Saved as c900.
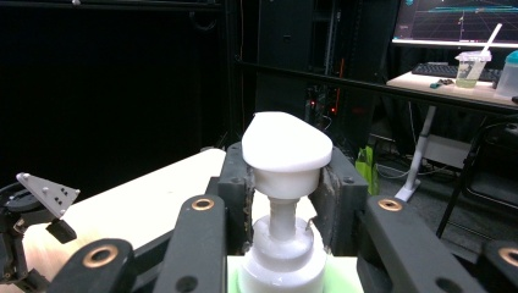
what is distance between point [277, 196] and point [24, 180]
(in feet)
1.3 ft.
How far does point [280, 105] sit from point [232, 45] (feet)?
1.6 ft.
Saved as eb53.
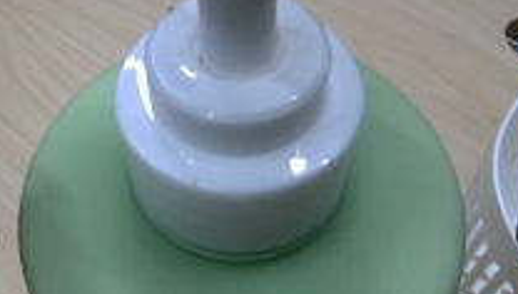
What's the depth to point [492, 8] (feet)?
1.3 ft.
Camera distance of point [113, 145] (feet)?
0.3 ft.
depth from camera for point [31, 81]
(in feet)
1.1 ft.
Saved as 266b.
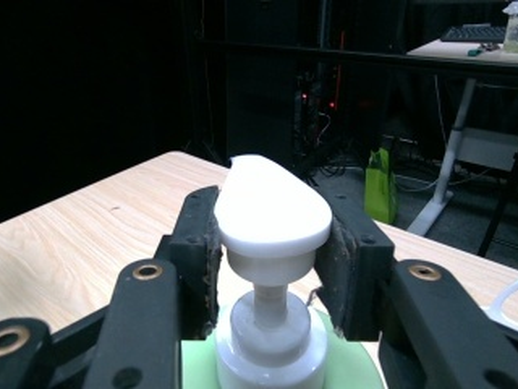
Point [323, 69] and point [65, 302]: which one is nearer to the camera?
Point [65, 302].
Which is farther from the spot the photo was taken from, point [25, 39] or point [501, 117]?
Point [501, 117].
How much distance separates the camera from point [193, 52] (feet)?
4.9 ft.
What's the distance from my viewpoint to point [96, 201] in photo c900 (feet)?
1.9 ft.
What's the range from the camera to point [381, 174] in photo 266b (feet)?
4.6 ft.
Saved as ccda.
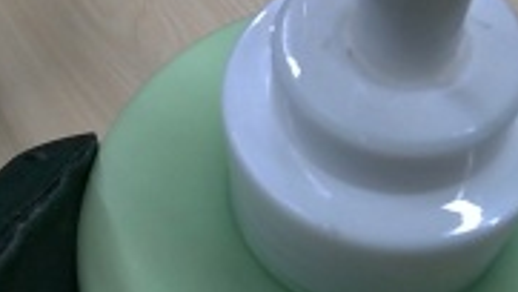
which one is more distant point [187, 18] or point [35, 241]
Point [187, 18].
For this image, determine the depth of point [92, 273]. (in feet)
0.3 ft.
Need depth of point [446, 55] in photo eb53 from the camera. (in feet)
1.2 ft.
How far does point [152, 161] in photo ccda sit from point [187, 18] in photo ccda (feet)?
0.9 ft.
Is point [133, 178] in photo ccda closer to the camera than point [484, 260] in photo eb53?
Yes.
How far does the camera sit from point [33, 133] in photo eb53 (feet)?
1.1 ft.
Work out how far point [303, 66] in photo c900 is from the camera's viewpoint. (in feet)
5.2 ft.
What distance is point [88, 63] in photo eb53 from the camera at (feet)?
1.2 ft.
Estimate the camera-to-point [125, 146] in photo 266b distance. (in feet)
5.1 ft.
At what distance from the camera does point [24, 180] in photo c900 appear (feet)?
1.1 ft.
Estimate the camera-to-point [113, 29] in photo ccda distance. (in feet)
1.2 ft.
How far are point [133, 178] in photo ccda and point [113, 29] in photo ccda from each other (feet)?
0.9 ft.
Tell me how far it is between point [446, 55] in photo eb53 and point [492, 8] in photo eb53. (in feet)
0.2 ft.
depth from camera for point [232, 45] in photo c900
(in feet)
4.9 ft.
